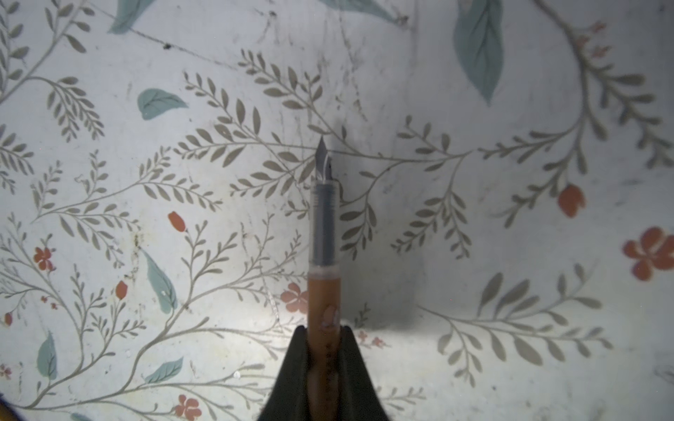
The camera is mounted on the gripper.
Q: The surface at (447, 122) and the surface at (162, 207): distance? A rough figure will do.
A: 12 centimeters
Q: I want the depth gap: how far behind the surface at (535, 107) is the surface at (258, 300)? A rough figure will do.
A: 3 centimeters
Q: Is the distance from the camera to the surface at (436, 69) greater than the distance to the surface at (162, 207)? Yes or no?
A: No
